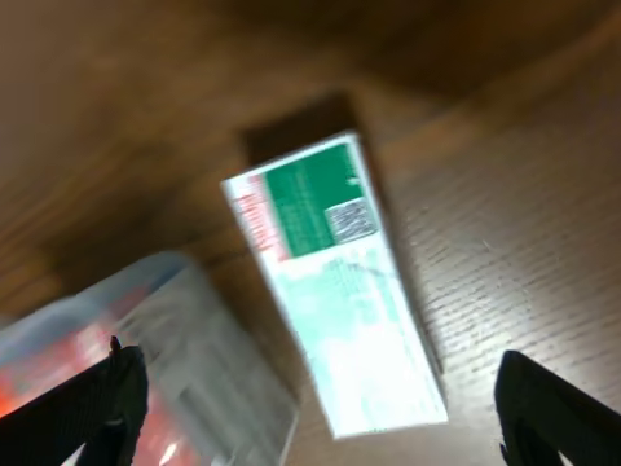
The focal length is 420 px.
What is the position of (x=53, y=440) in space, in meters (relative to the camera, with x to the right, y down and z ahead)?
(-0.040, 0.032, 0.065)

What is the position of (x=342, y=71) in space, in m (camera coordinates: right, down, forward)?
(0.012, -0.060, 0.156)

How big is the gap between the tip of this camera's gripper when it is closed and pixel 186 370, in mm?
77

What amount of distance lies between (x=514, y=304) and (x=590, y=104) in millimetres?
80

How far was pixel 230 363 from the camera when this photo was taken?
17.9 centimetres

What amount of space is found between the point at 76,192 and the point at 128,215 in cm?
2.8

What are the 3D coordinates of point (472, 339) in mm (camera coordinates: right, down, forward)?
(69, 46, 177)

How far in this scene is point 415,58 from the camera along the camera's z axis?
0.149m

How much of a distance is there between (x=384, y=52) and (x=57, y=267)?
0.186m

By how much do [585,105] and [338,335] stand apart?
0.126 m

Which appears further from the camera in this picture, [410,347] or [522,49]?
[410,347]

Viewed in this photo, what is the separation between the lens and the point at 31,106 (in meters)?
0.189

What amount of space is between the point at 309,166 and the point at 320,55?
0.136ft

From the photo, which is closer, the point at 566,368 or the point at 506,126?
the point at 506,126

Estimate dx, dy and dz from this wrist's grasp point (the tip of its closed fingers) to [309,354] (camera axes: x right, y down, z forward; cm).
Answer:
(-0.2, 1.9, 9.1)

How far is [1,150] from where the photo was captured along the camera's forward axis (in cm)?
20.0

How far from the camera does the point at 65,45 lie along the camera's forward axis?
17.7cm

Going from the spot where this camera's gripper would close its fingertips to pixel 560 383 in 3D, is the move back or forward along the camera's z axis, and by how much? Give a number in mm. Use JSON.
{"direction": "back", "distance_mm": 20}

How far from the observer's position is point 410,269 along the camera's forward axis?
0.570ft

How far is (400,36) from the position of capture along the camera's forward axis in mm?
148

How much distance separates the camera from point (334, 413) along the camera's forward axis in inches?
7.69

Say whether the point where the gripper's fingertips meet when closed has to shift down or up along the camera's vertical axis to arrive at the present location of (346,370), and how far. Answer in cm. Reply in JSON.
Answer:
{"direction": "down", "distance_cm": 2.6}

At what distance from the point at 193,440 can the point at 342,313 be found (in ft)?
0.234

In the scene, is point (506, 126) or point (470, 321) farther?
point (470, 321)

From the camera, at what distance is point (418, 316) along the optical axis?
17.9 cm
